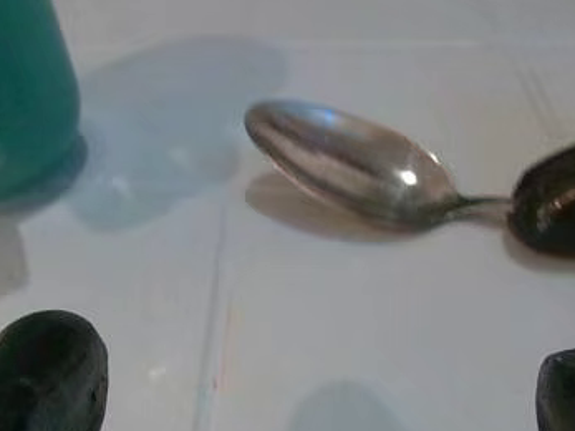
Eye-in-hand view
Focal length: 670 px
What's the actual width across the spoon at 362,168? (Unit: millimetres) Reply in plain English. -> In reality, the spoon at 362,168 is 27 mm wide.
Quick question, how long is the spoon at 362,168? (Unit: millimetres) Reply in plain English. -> Based on the photo, the length of the spoon at 362,168 is estimated at 76 mm.
